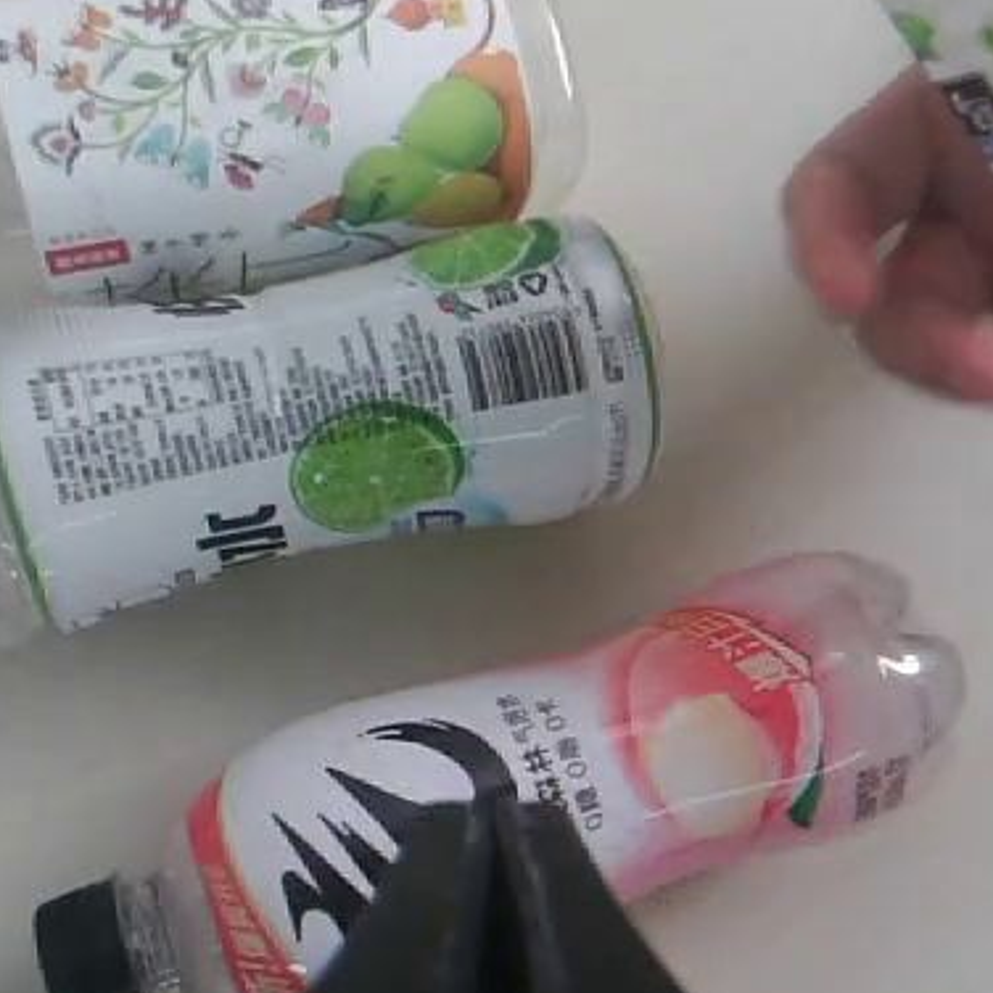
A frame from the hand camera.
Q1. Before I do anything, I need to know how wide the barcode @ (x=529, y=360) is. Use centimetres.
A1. roughly 1.6 cm

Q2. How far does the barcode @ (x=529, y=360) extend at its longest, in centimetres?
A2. roughly 2.5 cm

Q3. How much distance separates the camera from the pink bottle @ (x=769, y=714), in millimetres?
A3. roughly 280 mm

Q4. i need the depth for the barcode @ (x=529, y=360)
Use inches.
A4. roughly 10.8 in

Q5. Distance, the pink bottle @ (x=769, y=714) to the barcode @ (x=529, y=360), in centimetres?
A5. roughly 9.2 cm

